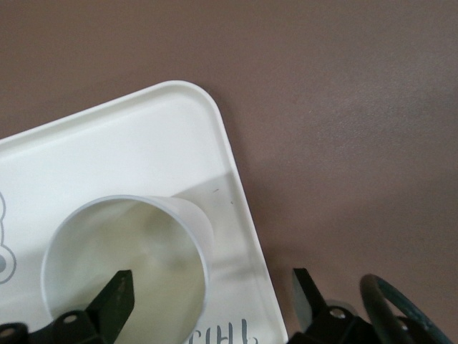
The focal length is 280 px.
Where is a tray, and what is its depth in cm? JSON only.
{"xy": [154, 141], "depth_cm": 20.0}
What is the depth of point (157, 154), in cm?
20.0
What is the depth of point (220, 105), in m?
0.20
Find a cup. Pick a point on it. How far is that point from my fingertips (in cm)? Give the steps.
Where the fingertips would meet: at (212, 274), depth: about 16.4 cm
Cup: at (158, 238), depth: about 19.8 cm
Forward = object depth - fingertip depth = 19.8 - 16.4 = 3.4 cm
Right of the fingertips: about -4.1 cm
Down from the fingertips: about -1.3 cm
Distance = sqrt(forward^2 + right^2 + down^2) = sqrt(3.4^2 + (-4.1)^2 + (-1.3)^2) = 5.5 cm
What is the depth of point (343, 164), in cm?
19.1
